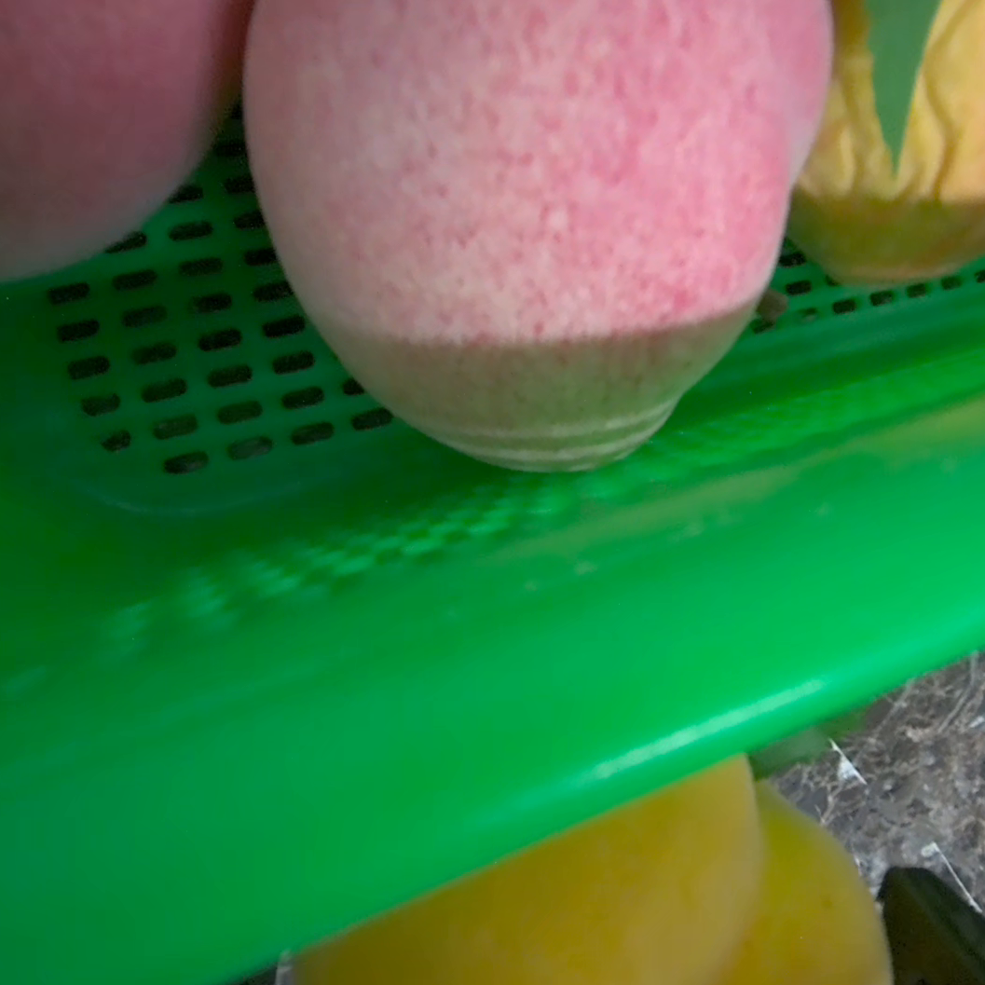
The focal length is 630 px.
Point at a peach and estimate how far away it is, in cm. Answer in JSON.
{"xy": [529, 157], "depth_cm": 6.2}
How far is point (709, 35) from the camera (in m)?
0.065
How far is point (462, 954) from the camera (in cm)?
6.3
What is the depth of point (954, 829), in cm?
16.3
